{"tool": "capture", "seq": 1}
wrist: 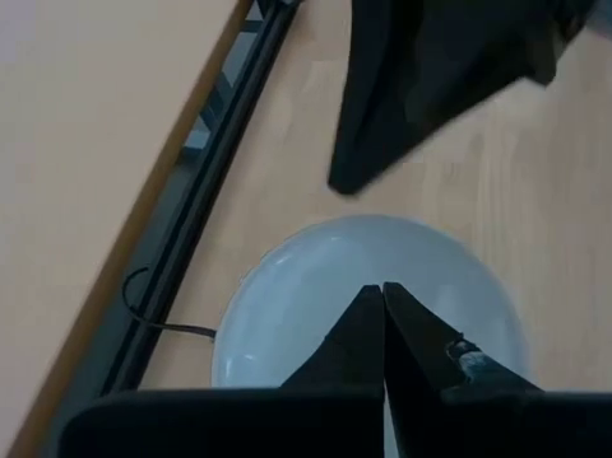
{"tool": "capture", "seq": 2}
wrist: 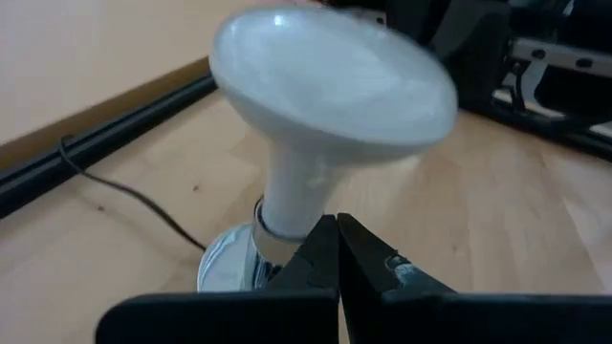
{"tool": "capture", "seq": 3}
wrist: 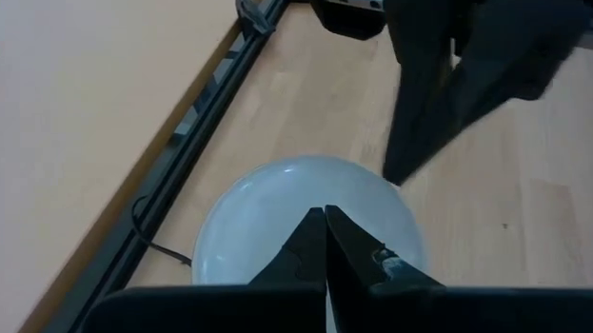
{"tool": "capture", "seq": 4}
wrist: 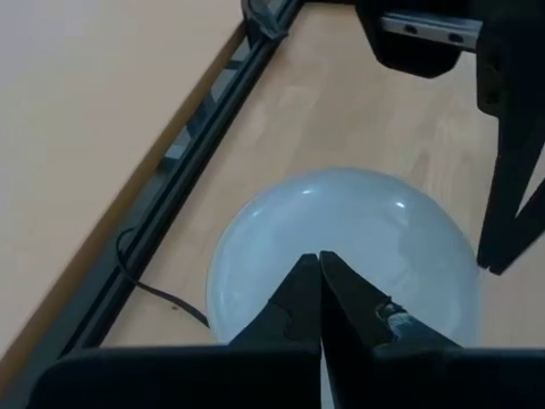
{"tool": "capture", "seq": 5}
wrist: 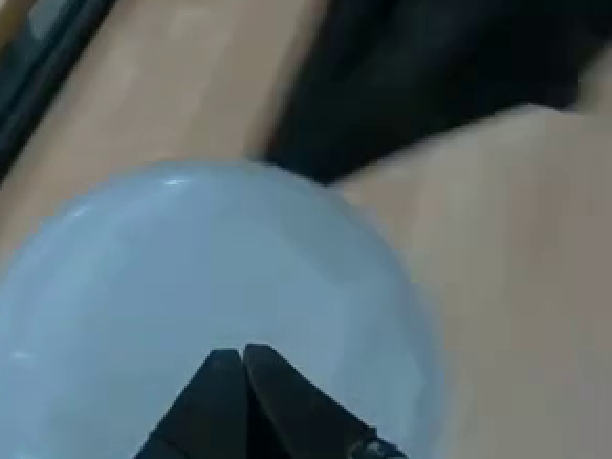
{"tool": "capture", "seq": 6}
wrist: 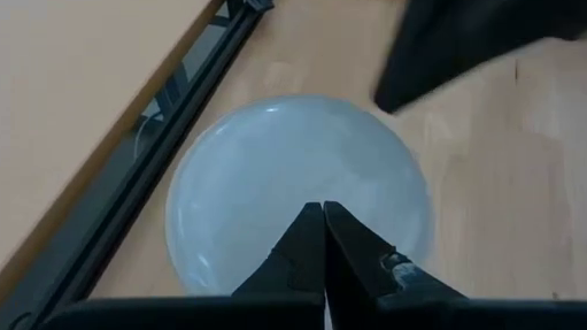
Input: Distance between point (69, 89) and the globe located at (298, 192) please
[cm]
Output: 36.4
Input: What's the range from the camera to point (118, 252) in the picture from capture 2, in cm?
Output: 22.2
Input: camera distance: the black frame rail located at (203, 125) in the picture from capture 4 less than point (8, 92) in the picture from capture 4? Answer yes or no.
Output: Yes.
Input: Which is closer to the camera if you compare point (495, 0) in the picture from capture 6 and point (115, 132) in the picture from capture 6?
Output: point (495, 0) in the picture from capture 6
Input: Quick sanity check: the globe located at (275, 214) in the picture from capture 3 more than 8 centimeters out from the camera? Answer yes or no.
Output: Yes.
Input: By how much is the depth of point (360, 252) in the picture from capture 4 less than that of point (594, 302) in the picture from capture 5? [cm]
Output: 21.5
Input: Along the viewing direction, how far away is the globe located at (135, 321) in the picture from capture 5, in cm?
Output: 13.9
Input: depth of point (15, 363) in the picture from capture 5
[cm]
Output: 13.2
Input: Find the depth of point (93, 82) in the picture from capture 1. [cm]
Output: 45.8
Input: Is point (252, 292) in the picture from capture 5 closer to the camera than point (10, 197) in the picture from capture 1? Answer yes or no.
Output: Yes.
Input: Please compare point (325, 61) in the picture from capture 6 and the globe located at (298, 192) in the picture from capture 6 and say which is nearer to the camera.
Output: globe located at (298, 192) in the picture from capture 6
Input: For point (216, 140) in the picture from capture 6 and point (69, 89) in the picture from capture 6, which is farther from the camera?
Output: point (69, 89) in the picture from capture 6
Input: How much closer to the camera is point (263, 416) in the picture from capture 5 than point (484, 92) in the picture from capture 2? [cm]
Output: 10.6
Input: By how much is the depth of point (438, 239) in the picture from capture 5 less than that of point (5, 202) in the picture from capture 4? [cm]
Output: 6.0
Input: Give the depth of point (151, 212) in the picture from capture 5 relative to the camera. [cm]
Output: 15.0
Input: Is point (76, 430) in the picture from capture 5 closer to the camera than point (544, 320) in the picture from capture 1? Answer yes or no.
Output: Yes.
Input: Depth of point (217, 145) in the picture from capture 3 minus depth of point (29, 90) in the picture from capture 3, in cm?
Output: -10.7
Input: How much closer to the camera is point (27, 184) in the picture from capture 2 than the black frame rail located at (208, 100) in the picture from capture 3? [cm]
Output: 17.2
